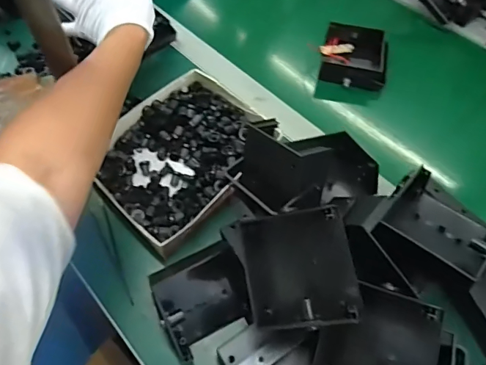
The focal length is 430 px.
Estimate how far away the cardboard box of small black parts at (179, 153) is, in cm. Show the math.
Endpoints: (117, 214), (236, 97)
Actual span ≈ 20.4 cm
Span in pixels = √((236 − 117)² + (214 − 97)²) = 167 px
Depth = focal length × actual span ÷ span in pixels = 430 × 20.4 ÷ 167 = 52.5 cm
